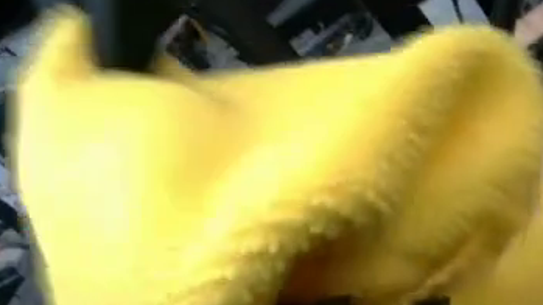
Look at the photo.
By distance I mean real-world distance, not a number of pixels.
Input: I want to know how far the point at (540, 120) is from the point at (221, 274).
Output: 61 mm
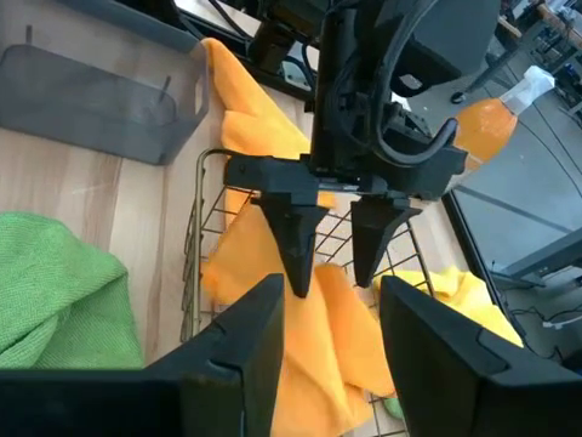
Input: I want to know how far the point at (268, 147) is from the point at (545, 293).
Output: 2554 mm
